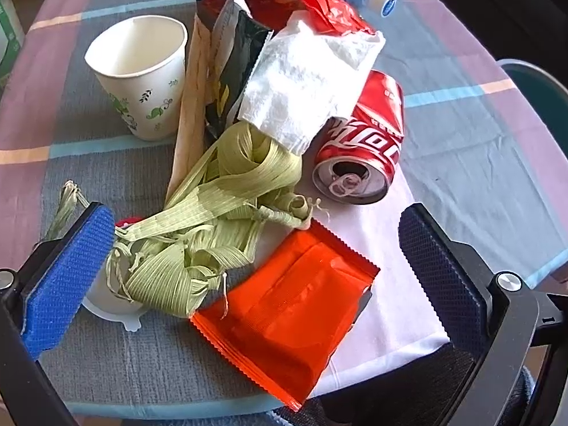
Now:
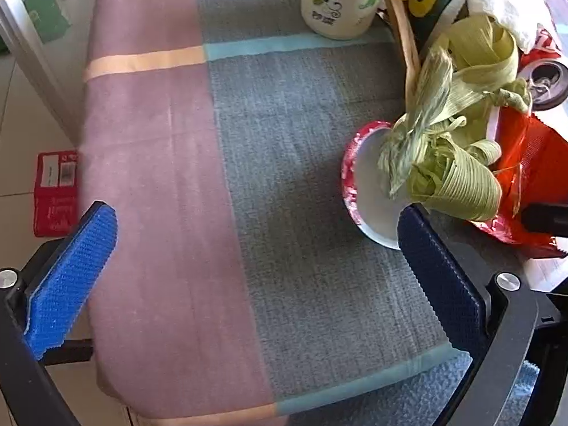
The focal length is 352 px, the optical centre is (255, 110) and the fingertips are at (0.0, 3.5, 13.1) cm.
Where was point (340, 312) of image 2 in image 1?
[87, 353]
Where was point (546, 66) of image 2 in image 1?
[348, 163]
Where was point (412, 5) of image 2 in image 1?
[217, 104]
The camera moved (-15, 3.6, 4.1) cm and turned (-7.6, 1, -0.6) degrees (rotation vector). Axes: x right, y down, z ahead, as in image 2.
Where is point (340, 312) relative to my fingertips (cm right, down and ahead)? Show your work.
Same point in image 1: (87, 353)
Lens distortion: too large to triangulate
Depth: about 14.1 cm
Right of the camera: about 3.9 cm
Down from the camera: about 9.4 cm
From the fingertips = (right, down, depth) - fingertips = (3.9, 9.4, 14.1) - (0.0, 3.5, 13.1) = (3.9, 5.9, 1.0) cm
If I closed now, would that point be between the fingertips? no
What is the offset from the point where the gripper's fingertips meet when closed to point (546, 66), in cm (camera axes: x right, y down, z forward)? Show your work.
Same point in image 1: (348, 163)
Lens distortion: too large to triangulate
Depth: about 18.4 cm
Right of the camera: about 20.5 cm
Down from the camera: about -3.1 cm
From the fingertips = (right, down, depth) - fingertips = (20.5, -3.1, 18.4) - (0.0, 3.5, 13.1) = (20.5, -6.6, 5.3) cm
If I closed now, would that point be between the fingertips? no
